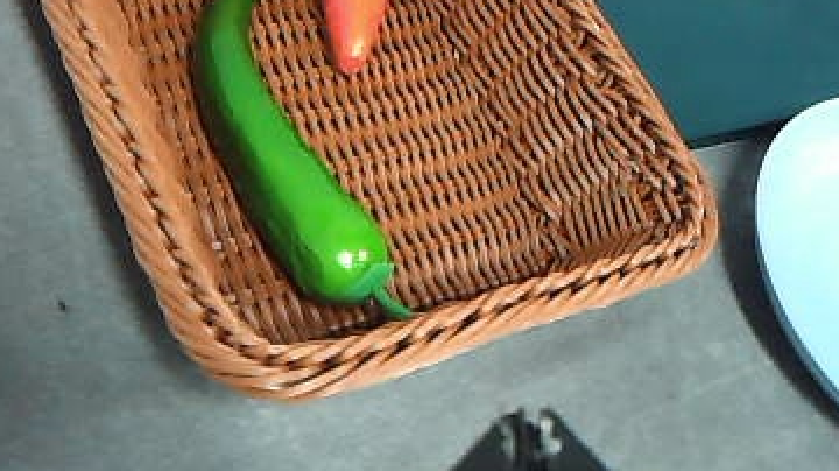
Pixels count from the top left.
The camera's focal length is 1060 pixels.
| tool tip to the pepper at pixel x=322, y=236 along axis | 8.1in. |
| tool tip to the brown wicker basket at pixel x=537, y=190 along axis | 11.2in. |
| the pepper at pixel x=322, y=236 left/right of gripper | Left. |
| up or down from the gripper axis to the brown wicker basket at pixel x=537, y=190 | Down. |
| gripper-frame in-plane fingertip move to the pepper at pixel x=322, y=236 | Left 2.6in and down 1.9in. |
